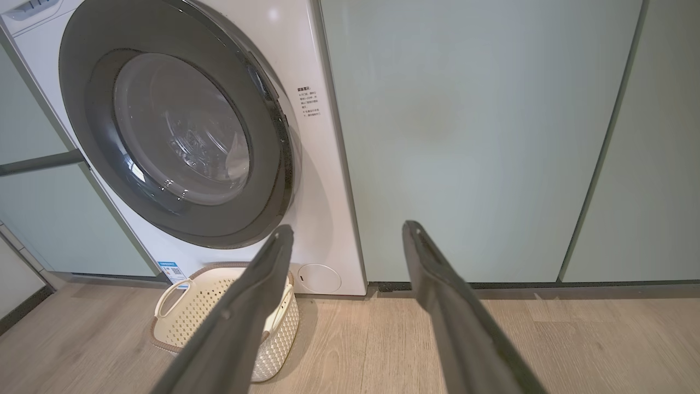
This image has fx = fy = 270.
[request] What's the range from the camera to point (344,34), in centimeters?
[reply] 38.4 centimeters
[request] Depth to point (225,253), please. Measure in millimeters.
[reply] 688 millimeters
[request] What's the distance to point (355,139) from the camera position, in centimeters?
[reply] 46.5 centimeters
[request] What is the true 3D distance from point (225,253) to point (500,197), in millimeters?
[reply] 644 millimeters
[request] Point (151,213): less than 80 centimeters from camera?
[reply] Yes
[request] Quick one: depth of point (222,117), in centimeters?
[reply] 49.1 centimeters
